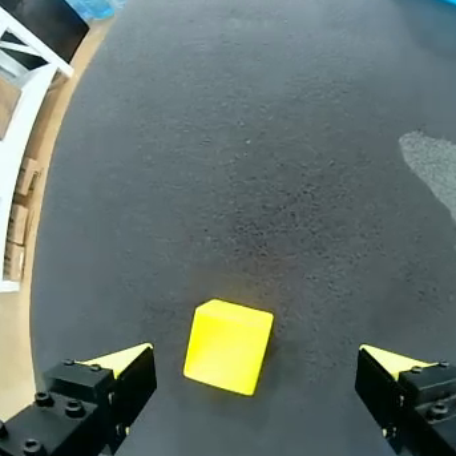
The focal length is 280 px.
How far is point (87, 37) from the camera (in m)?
0.988
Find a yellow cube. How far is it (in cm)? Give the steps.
Location: (229, 338)
Endpoints: (190, 336), (264, 355)
Apparent size = sqrt((264 - 190)**2 + (355 - 336)**2) = 76 px
True size ~ 3.0 cm
Distance = focal length * true size / apparent size = 280 * 3.0 / 76 = 11.1 cm
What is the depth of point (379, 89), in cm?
13.1
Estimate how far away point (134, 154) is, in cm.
14.3
